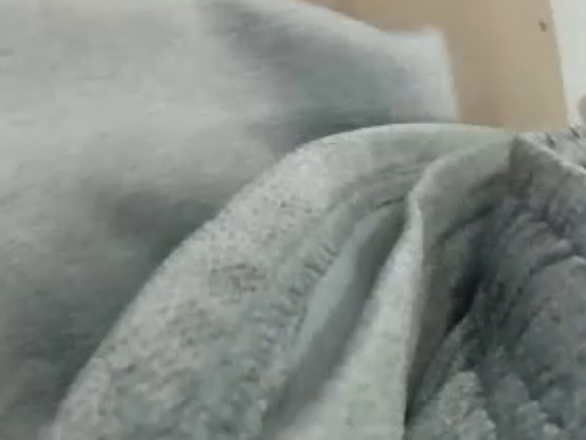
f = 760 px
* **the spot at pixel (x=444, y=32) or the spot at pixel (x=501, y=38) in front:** the spot at pixel (x=444, y=32)
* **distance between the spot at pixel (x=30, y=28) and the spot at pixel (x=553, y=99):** 601 millimetres
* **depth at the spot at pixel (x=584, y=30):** 1520 millimetres
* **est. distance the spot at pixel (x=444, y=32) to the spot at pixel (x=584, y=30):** 1274 millimetres
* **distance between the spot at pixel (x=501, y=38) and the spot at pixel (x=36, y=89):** 428 millimetres
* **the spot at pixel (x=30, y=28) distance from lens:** 156 millimetres
